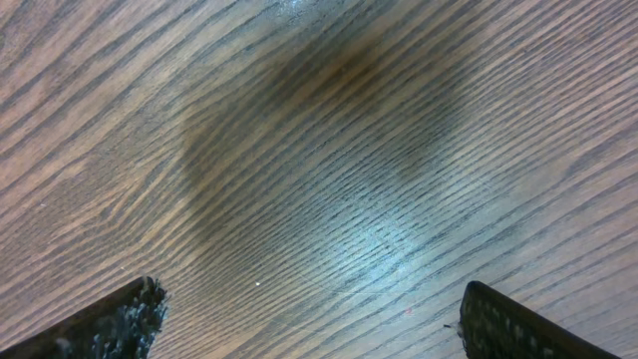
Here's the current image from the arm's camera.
Does the spot at (x=242, y=267) lie beyond 6.7 cm of the camera? yes
Does the spot at (x=256, y=21) lie beyond 17 cm of the camera? no
Does the spot at (x=580, y=16) lie beyond 8 cm of the camera? yes
Does the spot at (x=475, y=336) lie beyond 20 cm of the camera? no
Does the spot at (x=116, y=29) lie beyond 4 cm of the camera? yes
Does the spot at (x=325, y=283) lie beyond 6.1 cm of the camera? yes
